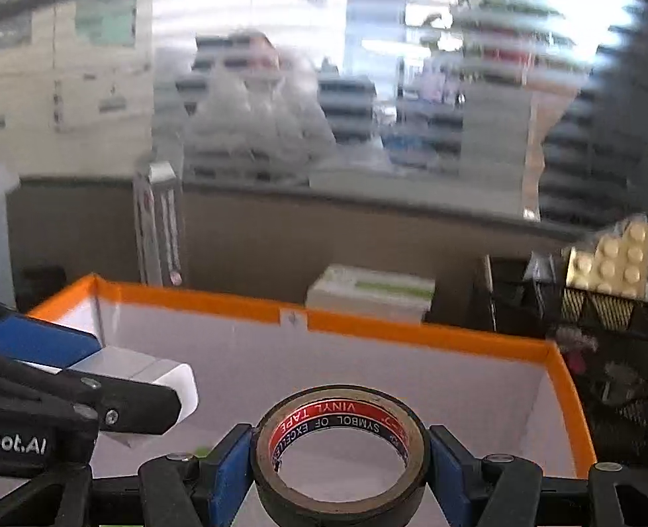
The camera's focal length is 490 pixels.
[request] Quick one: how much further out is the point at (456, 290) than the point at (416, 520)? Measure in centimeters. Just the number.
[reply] 14.8
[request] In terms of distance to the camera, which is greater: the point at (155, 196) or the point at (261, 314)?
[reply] point at (155, 196)
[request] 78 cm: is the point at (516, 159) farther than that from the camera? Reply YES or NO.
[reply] NO
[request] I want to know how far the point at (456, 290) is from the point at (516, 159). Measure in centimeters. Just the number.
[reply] 11.8
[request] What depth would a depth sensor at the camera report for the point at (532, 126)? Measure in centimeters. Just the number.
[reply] 34.9
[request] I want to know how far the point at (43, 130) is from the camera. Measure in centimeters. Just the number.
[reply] 48.8
